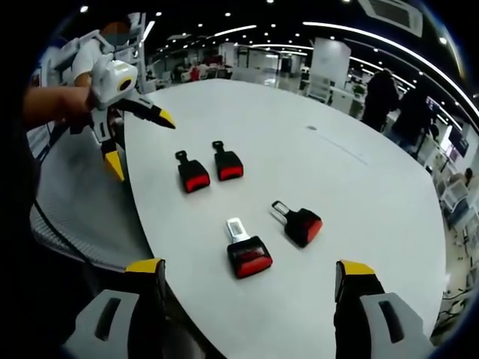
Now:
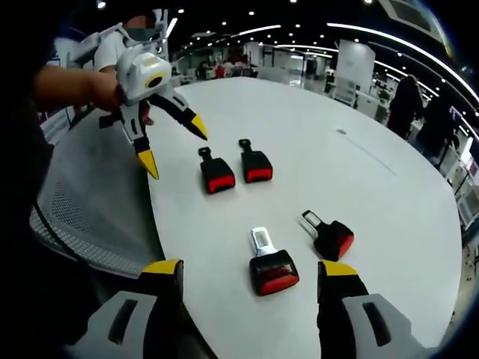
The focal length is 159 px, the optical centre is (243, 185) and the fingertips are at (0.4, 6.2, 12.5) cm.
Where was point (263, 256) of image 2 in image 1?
[238, 243]
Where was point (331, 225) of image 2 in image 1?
[299, 212]
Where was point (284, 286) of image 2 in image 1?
[260, 268]
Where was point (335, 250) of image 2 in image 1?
[304, 234]
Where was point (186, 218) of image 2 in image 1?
[168, 215]
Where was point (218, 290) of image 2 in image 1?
[200, 276]
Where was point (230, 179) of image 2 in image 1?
[205, 178]
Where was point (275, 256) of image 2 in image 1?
[249, 241]
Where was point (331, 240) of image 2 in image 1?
[299, 225]
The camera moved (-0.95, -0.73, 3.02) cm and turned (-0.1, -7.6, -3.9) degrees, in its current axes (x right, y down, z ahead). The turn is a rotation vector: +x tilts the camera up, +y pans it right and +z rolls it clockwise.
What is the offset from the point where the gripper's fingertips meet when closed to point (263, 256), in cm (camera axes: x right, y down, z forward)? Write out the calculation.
Same point in image 1: (238, 243)
Lens distortion: too large to triangulate
Depth ≈ 17.5 cm
Right of the camera ≈ 2.3 cm
Down from the camera ≈ 8.5 cm
Offset = (right, down, depth) - fingertips = (2.3, 8.5, 17.5) - (0.4, 6.2, 12.5) = (1.9, 2.3, 5.0) cm
Between the fingers? no
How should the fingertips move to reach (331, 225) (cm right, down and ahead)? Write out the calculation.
Same point in image 1: (299, 212)
Lens distortion: too large to triangulate
Depth ≈ 19.7 cm
Right of the camera ≈ 12.6 cm
Down from the camera ≈ 5.7 cm
Offset = (right, down, depth) - fingertips = (12.6, 5.7, 19.7) - (0.4, 6.2, 12.5) = (12.2, -0.5, 7.2) cm
Between the fingers? no
